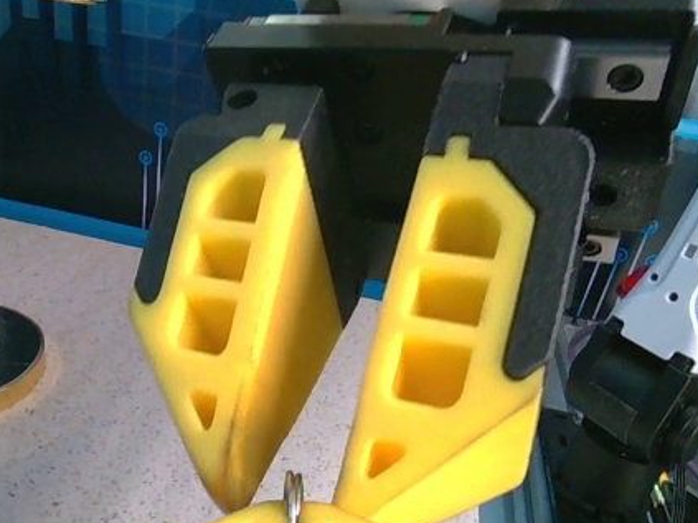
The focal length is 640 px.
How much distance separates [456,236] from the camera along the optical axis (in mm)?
109

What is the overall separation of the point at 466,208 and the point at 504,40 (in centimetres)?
3.3

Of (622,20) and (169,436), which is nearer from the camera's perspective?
(622,20)

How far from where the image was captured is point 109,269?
707 millimetres

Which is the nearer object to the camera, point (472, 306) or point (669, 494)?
point (472, 306)

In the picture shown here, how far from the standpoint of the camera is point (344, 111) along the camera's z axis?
13.2 cm

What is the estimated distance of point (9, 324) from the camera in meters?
0.546

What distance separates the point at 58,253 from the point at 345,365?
366 millimetres

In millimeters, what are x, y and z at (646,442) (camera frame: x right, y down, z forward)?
(191, 117, 425)

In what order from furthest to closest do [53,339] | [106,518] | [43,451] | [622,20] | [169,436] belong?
1. [53,339]
2. [169,436]
3. [43,451]
4. [106,518]
5. [622,20]

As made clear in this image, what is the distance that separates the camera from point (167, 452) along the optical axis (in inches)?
18.55

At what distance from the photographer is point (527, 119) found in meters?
0.107

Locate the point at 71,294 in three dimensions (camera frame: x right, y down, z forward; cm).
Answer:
(-29.0, 3.4, 64.7)

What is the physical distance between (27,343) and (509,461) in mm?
527

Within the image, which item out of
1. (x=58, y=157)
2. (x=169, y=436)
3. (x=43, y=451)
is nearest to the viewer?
(x=43, y=451)

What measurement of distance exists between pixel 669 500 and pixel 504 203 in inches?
19.33

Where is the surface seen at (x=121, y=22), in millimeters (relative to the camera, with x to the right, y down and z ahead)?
(-263, -276, 736)

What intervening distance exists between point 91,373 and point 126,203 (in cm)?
34.8

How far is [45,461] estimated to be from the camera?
43.9 centimetres

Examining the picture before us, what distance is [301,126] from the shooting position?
119 mm

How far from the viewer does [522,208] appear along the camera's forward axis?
0.101 m

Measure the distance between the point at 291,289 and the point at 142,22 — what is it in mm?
712

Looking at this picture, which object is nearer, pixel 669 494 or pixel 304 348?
pixel 304 348
